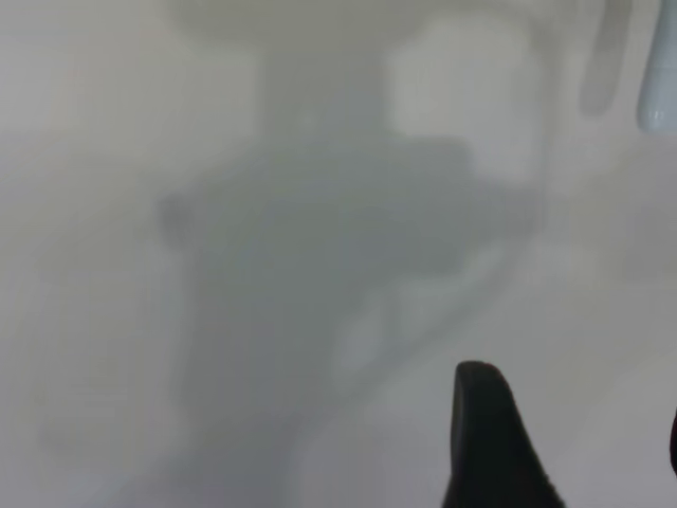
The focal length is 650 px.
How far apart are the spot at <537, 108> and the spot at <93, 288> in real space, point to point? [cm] Roughly 31 centimeters
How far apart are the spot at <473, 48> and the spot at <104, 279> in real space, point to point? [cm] Roughly 28 centimeters
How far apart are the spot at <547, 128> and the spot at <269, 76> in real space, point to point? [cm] Roughly 18 centimeters
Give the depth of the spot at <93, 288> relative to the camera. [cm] Roughly 44 centimeters
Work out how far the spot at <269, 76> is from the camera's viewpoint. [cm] Roughly 41 centimeters
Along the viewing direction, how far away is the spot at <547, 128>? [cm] Roughly 42 centimeters
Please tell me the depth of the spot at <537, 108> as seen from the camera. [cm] Roughly 42 centimeters
